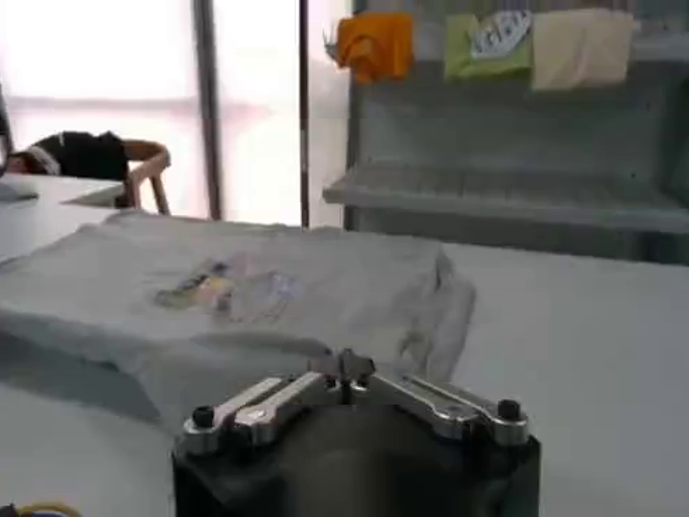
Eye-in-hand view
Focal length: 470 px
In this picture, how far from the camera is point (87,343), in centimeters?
37.6 centimeters.
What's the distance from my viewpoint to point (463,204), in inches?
45.9 inches.
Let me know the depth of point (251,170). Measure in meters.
1.991 meters.
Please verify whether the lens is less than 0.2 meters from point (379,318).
No.
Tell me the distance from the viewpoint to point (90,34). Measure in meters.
2.013 meters.
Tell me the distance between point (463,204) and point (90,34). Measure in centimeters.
185.5 centimeters.
